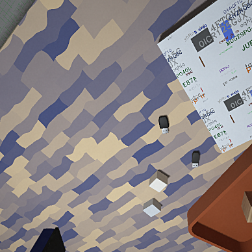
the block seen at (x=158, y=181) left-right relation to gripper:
left
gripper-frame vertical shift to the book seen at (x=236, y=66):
up: 1.7 inches
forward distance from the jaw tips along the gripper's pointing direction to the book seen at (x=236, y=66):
11.2 inches
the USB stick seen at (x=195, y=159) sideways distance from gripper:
right: 2.6 inches
